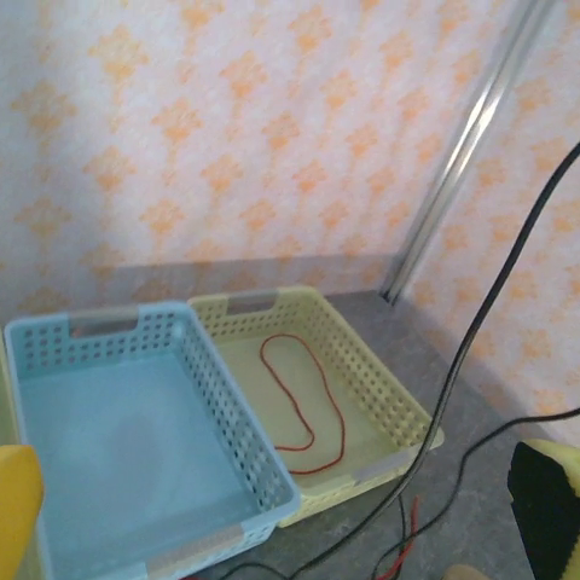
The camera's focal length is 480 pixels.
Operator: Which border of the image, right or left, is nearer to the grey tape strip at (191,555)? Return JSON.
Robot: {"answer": "left"}
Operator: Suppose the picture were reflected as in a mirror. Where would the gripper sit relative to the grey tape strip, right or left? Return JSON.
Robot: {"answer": "left"}
